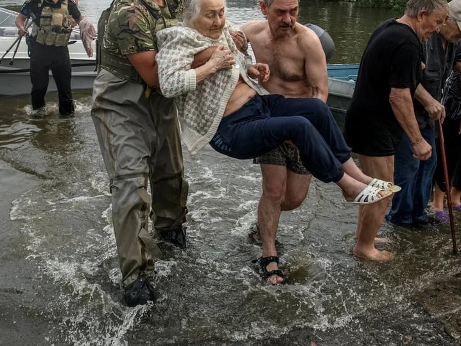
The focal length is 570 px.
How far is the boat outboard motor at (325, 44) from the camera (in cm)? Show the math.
Opposite edges: (307, 23), (329, 60)
True size ≈ 36.5 cm
Size in the image = sqrt((329 - 307)^2 + (60 - 23)^2) = 43 px
Depth = focal length * true size / size in the image = 570 * 36.5 / 43 = 483.8 cm
